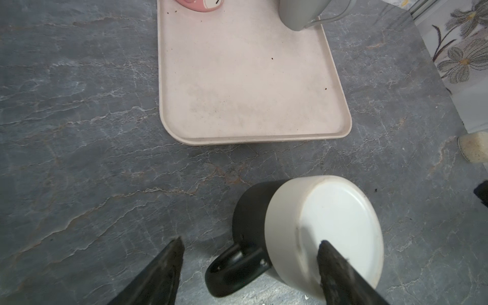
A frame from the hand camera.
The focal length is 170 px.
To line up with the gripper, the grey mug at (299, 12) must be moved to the left in this image.
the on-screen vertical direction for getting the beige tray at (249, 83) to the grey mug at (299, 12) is up
